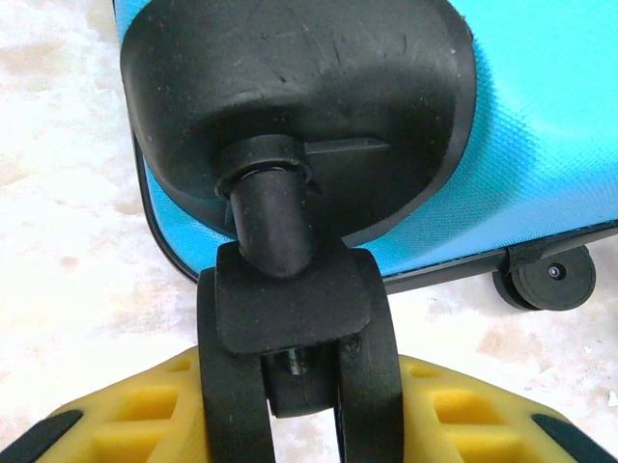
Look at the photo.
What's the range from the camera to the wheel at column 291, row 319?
~66 millimetres
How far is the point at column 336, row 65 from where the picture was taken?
~63 millimetres
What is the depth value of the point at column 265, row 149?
~66 millimetres
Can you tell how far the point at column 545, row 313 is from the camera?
~315 millimetres
